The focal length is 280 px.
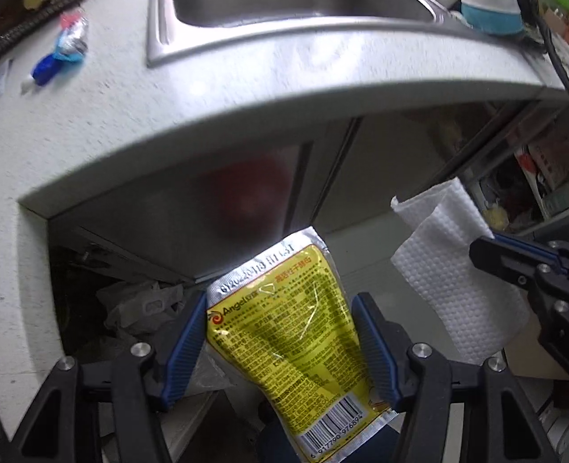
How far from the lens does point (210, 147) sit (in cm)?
21.4

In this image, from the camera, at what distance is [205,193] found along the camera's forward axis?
1.058 feet

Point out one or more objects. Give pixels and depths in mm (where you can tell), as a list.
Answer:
- white counter (231,85): 189 mm
- teal bowl (492,9)

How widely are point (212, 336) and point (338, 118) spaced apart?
227 mm

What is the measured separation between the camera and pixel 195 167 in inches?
10.09

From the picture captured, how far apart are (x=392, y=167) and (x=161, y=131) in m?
0.47

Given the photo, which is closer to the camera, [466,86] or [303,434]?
[303,434]

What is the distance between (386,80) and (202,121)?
0.535 ft

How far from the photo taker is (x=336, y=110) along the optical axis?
0.23 m

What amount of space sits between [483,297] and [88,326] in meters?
0.65

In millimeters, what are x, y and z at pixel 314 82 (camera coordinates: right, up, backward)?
(25, 121, -195)

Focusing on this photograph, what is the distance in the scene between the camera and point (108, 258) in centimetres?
37.0

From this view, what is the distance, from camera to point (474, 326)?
0.399ft

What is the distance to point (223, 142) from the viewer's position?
0.21 m

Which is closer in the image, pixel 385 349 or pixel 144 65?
pixel 385 349

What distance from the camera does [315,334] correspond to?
94 millimetres

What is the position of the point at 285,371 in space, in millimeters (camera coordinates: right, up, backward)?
(1, -51, -90)

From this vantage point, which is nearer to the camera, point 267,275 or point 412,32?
point 267,275
